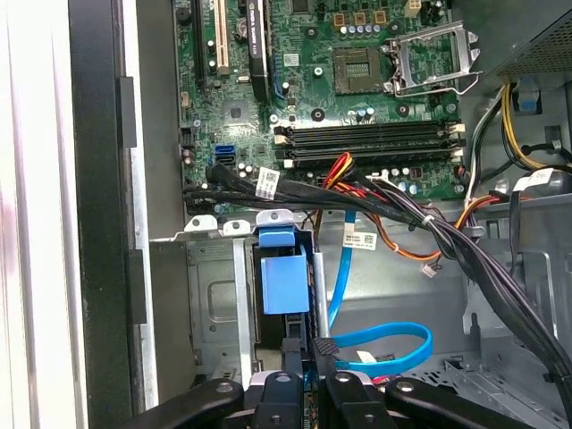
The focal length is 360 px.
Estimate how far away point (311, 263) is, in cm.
17.7
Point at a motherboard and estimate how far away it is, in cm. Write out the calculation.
Position in the image: (292, 84)
Edges: (180, 100), (457, 100)
Size in pixels = 457 − 180 = 277 px
True size ≈ 24.3 cm
Depth = focal length × true size ÷ size in pixels = 360 × 24.3 ÷ 277 = 31.6 cm
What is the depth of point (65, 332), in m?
0.317
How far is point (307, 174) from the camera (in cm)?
30.1
